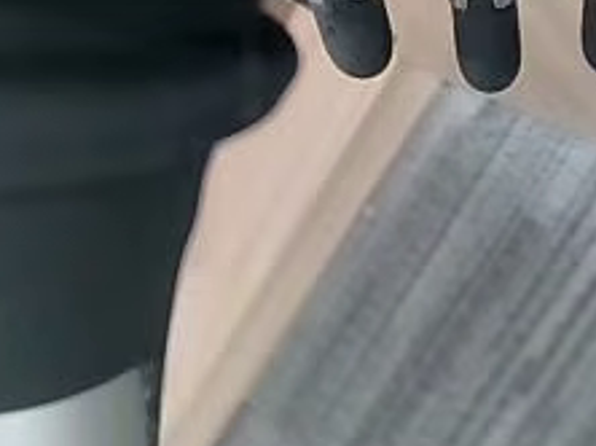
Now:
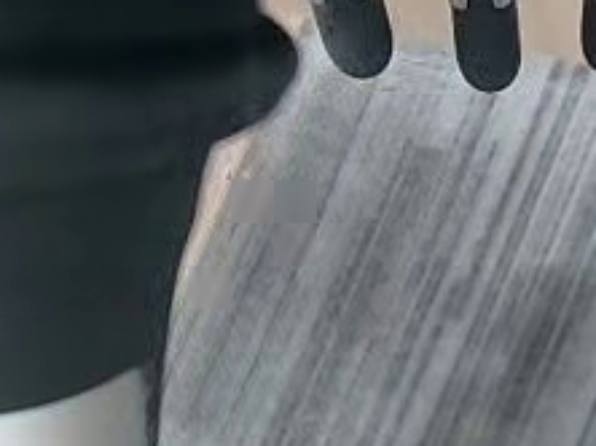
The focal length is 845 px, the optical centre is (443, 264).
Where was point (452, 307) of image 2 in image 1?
[521, 382]
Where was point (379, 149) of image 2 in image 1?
[489, 212]
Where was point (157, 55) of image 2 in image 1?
on the gripper
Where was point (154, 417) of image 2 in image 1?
on the gripper
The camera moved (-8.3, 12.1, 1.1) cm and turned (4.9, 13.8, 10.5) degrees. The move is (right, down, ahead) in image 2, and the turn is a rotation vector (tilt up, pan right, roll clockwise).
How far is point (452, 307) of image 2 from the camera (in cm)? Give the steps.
In image 1: (521, 382)
Lens distortion: small
With the camera's turn undone = (521, 382) rotated by (-4.9, -13.8, -10.5) degrees = (344, 460)
Parallax in y = 460 - 307 = 153 px
Pixels from centre = 460 - 264 = 196 px
Depth = (focal length × move down - pixels from centre × move ahead) / parallax = (845 × 12.1 - 196 × 1.1) / 153 = (10224.5 - 215.6) / 153 = 10008.9 / 153 = 65.4 cm
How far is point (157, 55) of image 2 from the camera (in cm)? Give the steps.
In image 1: it moves with the camera, so can't triangulate
Estimated depth ≈ 5.7 cm
